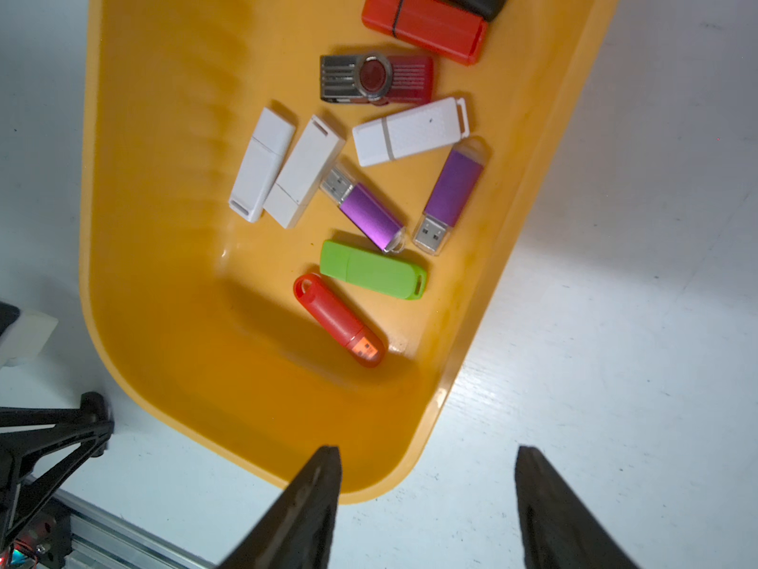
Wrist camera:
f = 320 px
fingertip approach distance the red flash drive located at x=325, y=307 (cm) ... 9.2
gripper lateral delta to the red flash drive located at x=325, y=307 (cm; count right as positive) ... -5.3
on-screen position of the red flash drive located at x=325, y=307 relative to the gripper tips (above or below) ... above
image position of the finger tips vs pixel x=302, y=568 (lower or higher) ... higher
